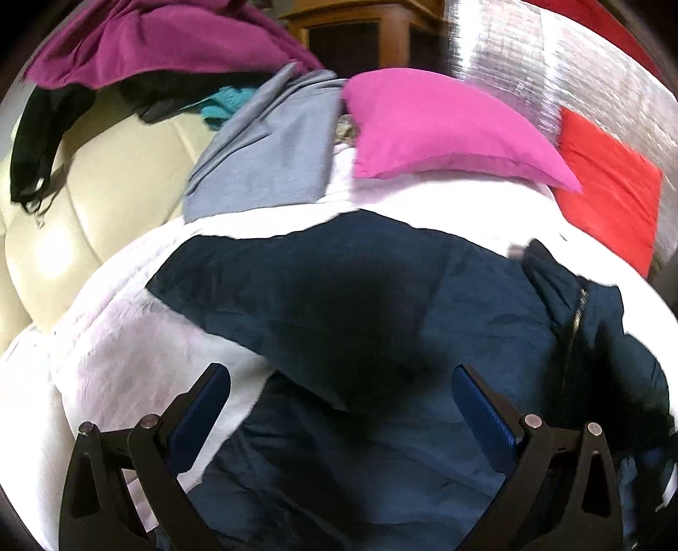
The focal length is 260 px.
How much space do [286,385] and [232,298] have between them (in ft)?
0.313

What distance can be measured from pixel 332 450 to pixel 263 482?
0.057 metres

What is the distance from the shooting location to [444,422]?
0.156 metres

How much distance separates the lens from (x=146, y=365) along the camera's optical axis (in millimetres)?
226

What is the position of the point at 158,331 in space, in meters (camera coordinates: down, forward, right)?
(0.048, 0.253, -0.214)

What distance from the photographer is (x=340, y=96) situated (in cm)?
43.1

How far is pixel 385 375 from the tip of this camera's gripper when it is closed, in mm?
65

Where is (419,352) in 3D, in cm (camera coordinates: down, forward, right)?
(4.6, 18.2, 6.0)

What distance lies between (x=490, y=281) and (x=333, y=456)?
0.199 meters

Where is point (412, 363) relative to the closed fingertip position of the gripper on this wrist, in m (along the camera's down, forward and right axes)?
(0.019, 0.049, 0.054)

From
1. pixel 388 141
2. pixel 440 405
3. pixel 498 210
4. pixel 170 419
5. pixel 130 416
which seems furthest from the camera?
pixel 498 210

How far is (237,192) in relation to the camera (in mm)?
414

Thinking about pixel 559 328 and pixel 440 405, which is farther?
pixel 559 328

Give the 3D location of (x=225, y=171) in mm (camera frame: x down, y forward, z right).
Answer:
(-220, 413, -208)

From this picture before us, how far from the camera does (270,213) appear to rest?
0.399 m

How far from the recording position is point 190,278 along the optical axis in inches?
10.28

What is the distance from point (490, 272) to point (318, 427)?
0.208m

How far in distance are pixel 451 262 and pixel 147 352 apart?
1.118 ft

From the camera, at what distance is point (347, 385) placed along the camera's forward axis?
0.587ft

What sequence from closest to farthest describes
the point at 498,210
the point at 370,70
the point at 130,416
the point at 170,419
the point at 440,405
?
the point at 170,419 < the point at 440,405 < the point at 130,416 < the point at 498,210 < the point at 370,70

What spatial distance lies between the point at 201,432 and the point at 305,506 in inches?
4.59

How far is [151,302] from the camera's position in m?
0.280

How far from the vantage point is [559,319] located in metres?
0.201

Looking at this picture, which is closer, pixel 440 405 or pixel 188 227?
pixel 440 405

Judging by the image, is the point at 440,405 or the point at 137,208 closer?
the point at 440,405

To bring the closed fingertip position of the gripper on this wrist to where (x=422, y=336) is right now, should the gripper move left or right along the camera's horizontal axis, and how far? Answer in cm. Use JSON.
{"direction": "right", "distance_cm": 6.4}

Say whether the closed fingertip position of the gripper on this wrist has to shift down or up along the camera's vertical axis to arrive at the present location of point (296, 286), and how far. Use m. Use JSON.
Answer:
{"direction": "up", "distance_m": 0.038}
